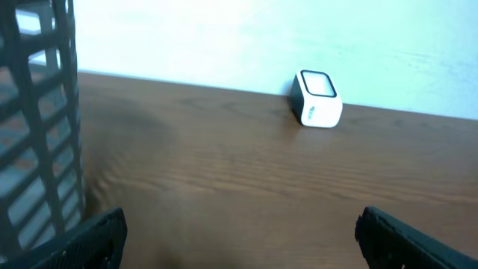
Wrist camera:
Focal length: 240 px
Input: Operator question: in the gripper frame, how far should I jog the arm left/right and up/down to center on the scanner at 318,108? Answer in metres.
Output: 0.159 m right, 0.098 m down.
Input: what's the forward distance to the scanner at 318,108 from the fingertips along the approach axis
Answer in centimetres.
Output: 39.7 cm.
